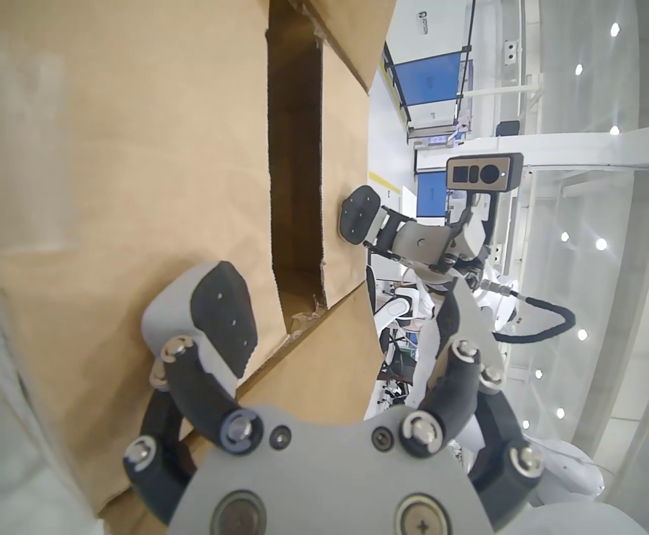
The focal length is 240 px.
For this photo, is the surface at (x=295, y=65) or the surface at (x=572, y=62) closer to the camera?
surface at (x=295, y=65)
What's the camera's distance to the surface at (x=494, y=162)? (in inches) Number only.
8.9
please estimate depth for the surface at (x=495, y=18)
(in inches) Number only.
142.2
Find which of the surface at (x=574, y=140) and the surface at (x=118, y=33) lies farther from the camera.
surface at (x=574, y=140)
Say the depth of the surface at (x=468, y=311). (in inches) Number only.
3.8
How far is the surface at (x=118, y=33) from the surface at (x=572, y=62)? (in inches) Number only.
249.6
